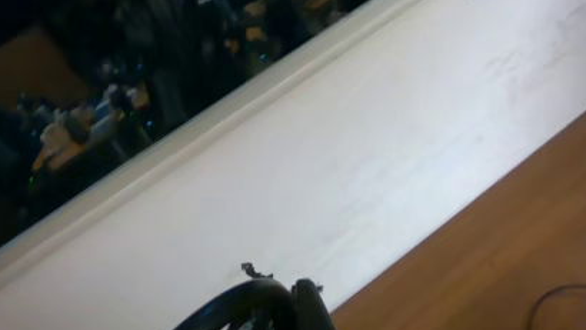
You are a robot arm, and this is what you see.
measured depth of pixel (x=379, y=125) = 27.7 inches.
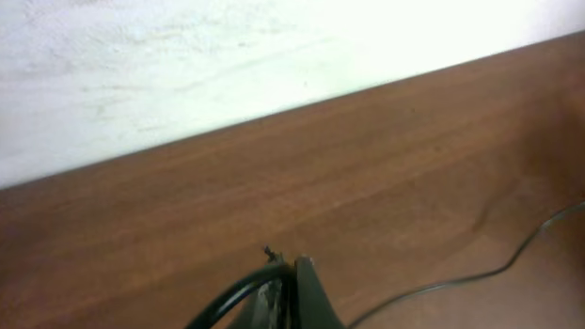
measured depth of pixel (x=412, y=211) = 13.3 inches.
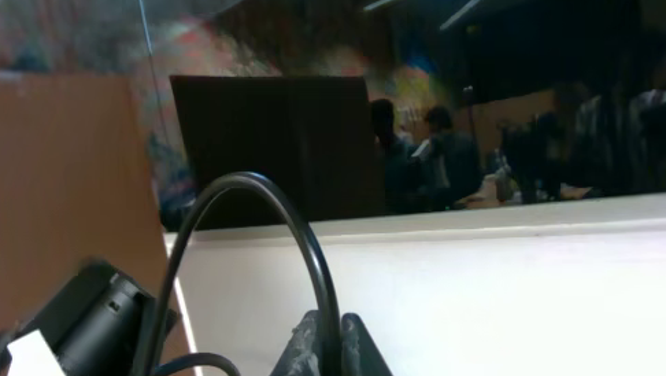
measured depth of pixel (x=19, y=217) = 32.0 inches.
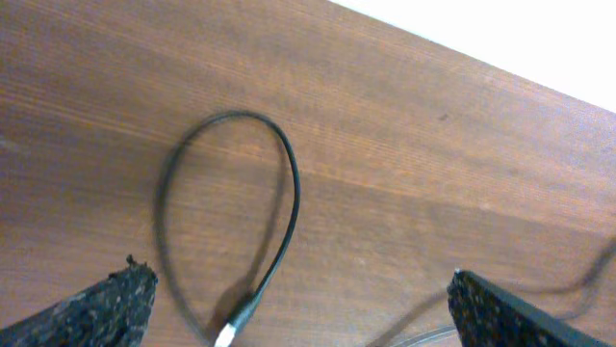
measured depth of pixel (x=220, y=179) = 6.9 inches.
